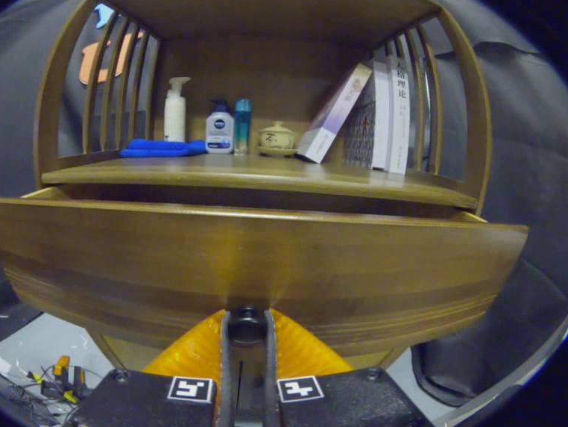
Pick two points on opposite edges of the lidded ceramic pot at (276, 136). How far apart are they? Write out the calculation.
Physical size: about 7.4 cm
Edge pixels: (259, 137), (297, 140)
Apparent size = sqrt((297 - 259)^2 + (140 - 137)^2) = 38 px
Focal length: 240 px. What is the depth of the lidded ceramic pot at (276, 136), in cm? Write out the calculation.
Depth = focal length * physical size / apparent size = 240 * 7.4 / 38 = 46.7 cm
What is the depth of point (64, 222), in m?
0.130
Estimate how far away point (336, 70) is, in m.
0.435
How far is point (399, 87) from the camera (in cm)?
30.0
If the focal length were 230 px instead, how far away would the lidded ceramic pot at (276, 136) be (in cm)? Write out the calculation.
Depth = focal length * physical size / apparent size = 230 * 7.4 / 38 = 44.8 cm
